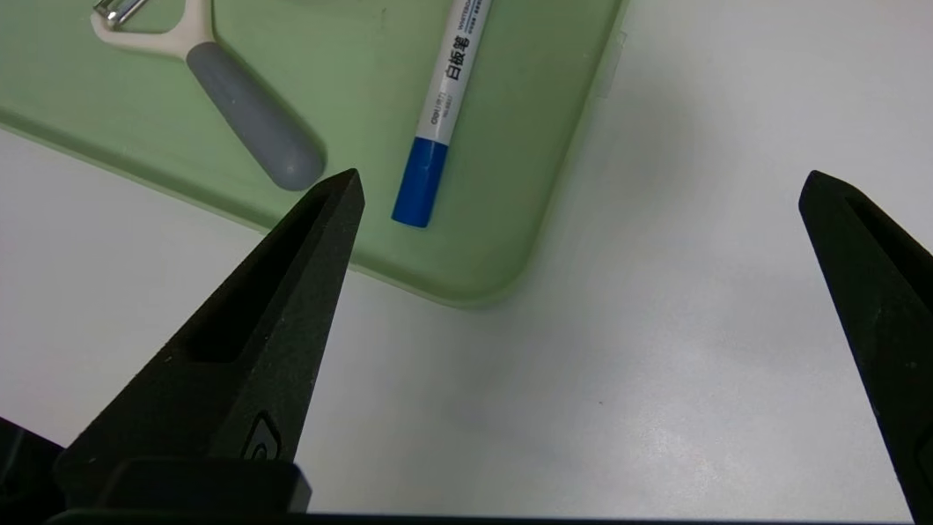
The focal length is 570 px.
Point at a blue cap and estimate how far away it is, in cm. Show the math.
Position in the image: (429, 152)
Edges: (408, 224), (432, 141)
Apparent size = sqrt((432 - 408)**2 + (224 - 141)**2) = 86 px
Real size ~ 3.8 cm
Distance = focal length * real size / apparent size = 570 * 3.8 / 86 = 25.2 cm
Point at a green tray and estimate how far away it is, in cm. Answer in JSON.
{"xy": [332, 27], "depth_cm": 27.3}
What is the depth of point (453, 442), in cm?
25.9
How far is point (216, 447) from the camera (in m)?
0.061
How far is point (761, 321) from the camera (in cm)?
24.4
